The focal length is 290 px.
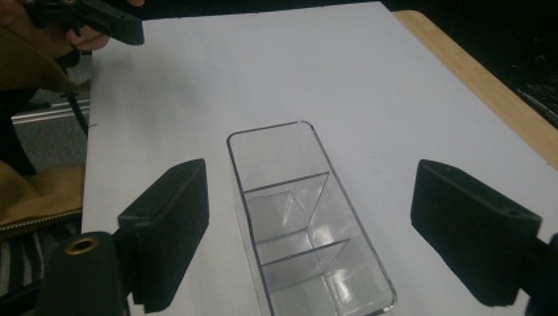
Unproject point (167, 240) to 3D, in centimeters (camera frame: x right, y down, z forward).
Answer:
(-2.6, 1.9, 6.7)

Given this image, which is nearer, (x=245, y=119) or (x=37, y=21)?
(x=37, y=21)

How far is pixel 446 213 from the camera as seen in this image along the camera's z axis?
0.266 ft

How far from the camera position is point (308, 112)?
14.35 inches

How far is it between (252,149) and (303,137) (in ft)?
0.129

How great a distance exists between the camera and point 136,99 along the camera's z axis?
1.136ft

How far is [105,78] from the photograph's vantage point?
36.2 cm

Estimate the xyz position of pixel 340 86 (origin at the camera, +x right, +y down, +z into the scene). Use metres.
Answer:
(0.087, -0.102, 0.401)

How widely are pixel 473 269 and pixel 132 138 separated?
12.61 inches

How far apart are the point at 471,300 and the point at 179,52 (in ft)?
1.464

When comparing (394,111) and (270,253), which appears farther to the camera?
(394,111)

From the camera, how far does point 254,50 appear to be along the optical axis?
1.410 feet

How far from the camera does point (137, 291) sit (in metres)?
0.066

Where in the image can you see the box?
(299, 198)

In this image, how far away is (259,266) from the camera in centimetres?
16.0

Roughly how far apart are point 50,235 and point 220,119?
201 millimetres

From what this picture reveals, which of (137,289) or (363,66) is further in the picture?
(363,66)

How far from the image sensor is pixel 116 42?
0.407m
